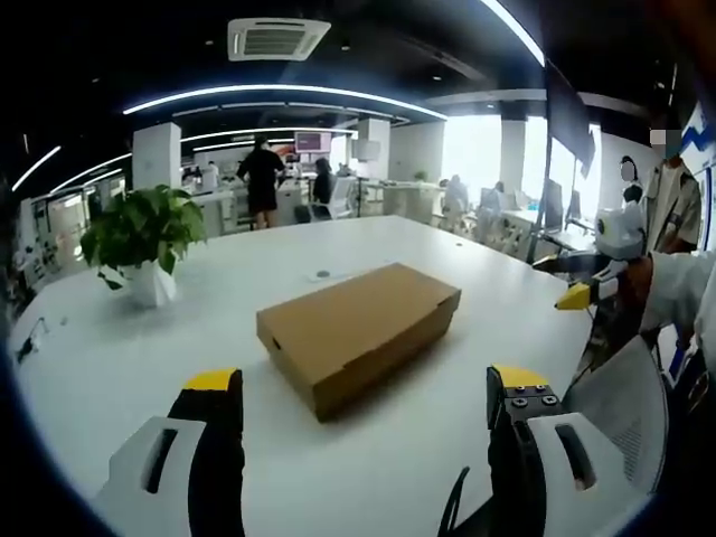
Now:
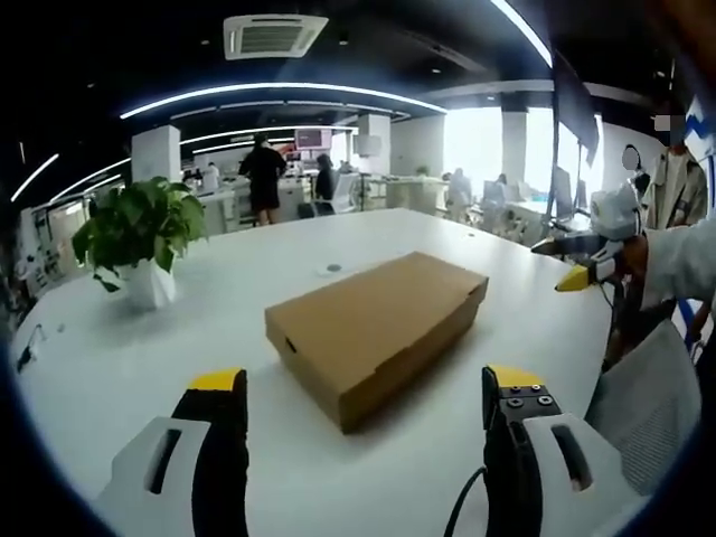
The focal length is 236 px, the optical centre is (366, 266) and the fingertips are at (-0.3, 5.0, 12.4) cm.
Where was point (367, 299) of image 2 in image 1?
[347, 305]
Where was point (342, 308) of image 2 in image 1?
[325, 313]
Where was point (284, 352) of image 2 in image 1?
[272, 351]
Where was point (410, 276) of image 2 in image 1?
[388, 286]
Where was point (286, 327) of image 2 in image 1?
[274, 328]
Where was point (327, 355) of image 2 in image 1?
[307, 353]
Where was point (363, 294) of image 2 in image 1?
[345, 301]
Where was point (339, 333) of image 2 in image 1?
[319, 335]
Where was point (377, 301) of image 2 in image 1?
[356, 308]
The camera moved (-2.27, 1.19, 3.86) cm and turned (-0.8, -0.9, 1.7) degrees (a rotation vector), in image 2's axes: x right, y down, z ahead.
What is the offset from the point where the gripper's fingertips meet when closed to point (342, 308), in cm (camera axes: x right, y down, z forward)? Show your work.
Same point in image 1: (325, 313)
Lens distortion: too large to triangulate
Estimated depth ~ 27.7 cm
Right of the camera = (x - centre x) * depth / focal length = (342 - 366) * 27.7 / 236 = -2.8 cm
Down from the camera = (y - centre y) * depth / focal length = (308 - 266) * 27.7 / 236 = 4.9 cm
From the fingertips = (right, down, depth) - fingertips = (-2.8, 4.9, 27.7) - (-0.3, 5.0, 12.4) = (-2.5, -0.1, 15.3) cm
If I closed now, would that point be between the fingertips? no
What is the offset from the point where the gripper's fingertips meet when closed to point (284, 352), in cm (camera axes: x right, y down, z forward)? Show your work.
Same point in image 1: (272, 351)
Lens distortion: small
Without the rotation = (272, 351) rotated by (0.8, 0.9, -1.7) degrees = (279, 349)
Parallax in x = 279 - 284 = -5 px, too small to triangulate
Estimated depth ~ 25.5 cm
Right of the camera ~ -9.7 cm
Down from the camera ~ 10.2 cm
From the fingertips = (right, down, depth) - fingertips = (-9.7, 10.2, 25.5) - (-0.3, 5.0, 12.4) = (-9.4, 5.2, 13.1) cm
If I closed now, would that point be between the fingertips? no
